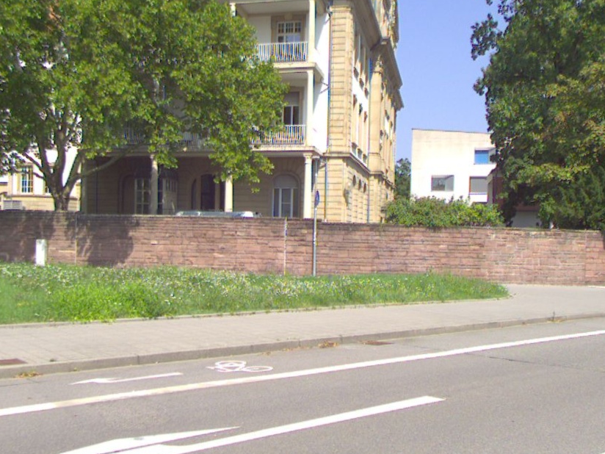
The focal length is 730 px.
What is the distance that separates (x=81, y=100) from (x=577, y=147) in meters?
25.0

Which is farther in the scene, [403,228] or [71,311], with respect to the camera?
[403,228]

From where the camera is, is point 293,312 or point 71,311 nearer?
point 71,311

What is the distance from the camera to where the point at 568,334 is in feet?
45.7

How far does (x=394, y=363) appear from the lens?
32.5ft

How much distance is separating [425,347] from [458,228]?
18711 millimetres

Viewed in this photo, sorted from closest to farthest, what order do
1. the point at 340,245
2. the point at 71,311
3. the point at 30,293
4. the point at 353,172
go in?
1. the point at 71,311
2. the point at 30,293
3. the point at 340,245
4. the point at 353,172

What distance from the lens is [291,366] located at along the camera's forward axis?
9433 millimetres

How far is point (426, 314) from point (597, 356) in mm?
5096

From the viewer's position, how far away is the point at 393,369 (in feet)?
30.9

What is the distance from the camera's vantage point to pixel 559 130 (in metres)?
34.4

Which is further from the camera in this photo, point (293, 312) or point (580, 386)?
point (293, 312)

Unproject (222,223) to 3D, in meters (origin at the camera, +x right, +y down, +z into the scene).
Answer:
(-3.32, -0.12, 29.61)

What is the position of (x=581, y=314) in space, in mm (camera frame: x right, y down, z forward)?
(6820, 2082, 18344)

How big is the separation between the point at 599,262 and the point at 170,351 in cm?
2659

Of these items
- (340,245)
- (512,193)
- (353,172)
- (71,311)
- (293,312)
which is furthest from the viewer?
(512,193)

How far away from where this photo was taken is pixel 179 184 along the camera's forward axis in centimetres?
4355

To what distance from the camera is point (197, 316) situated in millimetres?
13426

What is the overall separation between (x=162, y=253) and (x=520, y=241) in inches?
582

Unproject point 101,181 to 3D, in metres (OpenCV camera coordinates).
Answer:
(-12.47, -2.70, 44.53)

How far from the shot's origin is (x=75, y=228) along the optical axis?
3086cm

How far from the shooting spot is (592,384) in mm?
8598

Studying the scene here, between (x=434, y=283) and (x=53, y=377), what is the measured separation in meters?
13.5
